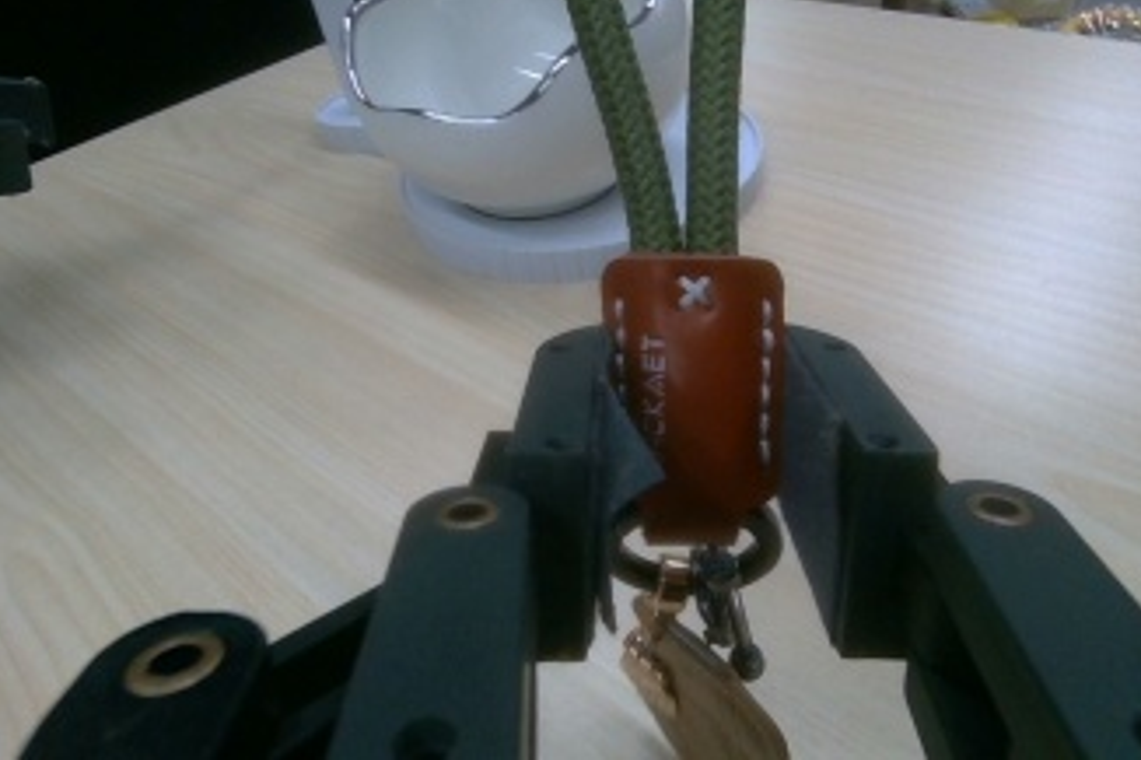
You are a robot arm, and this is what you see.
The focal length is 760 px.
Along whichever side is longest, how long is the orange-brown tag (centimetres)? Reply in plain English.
Roughly 3.3 centimetres.
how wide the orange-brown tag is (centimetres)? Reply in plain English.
Roughly 1.8 centimetres.
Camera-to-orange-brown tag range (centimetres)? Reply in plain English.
About 8.2 centimetres.
